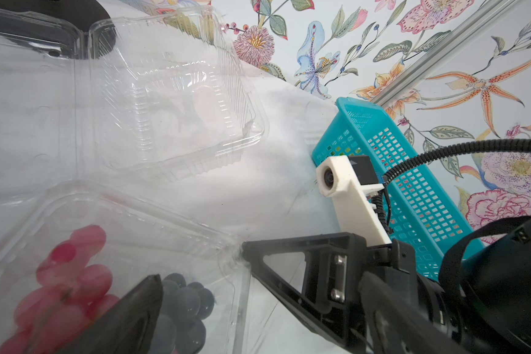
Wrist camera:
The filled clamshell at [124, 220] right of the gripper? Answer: no
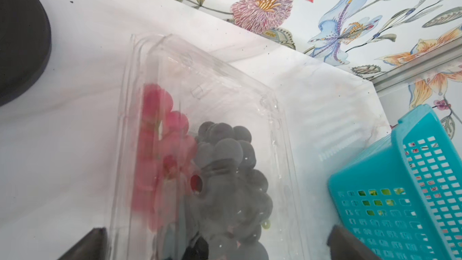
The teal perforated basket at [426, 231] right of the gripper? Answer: yes
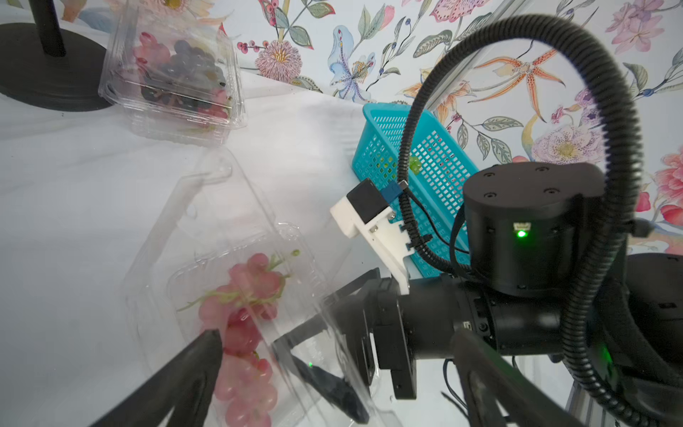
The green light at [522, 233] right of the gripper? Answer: yes
